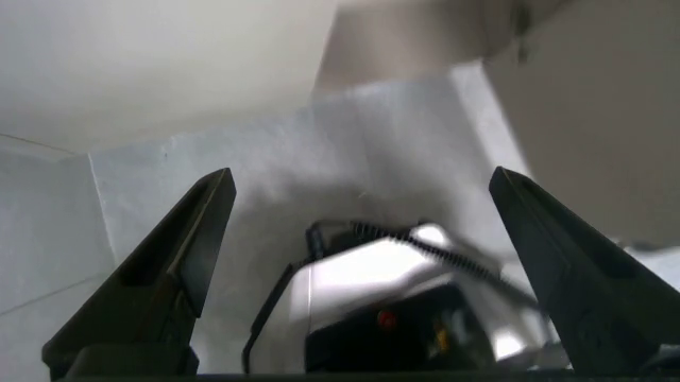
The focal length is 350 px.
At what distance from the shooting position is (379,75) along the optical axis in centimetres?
63.8

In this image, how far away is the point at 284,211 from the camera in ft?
2.377

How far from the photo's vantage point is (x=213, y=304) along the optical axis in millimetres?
702

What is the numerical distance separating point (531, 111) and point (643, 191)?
0.695 feet

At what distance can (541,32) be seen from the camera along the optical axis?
53.5 cm

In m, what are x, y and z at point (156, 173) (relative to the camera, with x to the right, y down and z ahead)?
(-0.353, -0.043, 0.673)

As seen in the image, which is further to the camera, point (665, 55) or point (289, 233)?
point (289, 233)

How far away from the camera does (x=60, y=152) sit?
20.29 inches

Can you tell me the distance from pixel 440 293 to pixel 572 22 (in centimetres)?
43.9

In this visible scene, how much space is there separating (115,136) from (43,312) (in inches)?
10.07

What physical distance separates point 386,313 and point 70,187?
0.558 m

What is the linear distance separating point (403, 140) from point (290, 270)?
1.329 feet

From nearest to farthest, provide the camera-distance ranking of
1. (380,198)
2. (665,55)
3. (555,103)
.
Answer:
1. (665,55)
2. (555,103)
3. (380,198)

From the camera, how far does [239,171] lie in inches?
27.71

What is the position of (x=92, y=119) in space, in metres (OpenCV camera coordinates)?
(-0.302, -0.094, 0.423)

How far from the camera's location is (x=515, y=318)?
57.2cm

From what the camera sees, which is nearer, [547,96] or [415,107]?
[547,96]

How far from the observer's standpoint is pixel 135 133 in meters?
0.510

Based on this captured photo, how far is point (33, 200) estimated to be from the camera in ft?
1.601

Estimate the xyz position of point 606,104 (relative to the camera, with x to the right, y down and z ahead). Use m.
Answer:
(0.383, -0.130, 0.487)

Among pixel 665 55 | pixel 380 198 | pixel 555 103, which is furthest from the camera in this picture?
pixel 380 198

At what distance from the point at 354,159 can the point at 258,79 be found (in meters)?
0.345
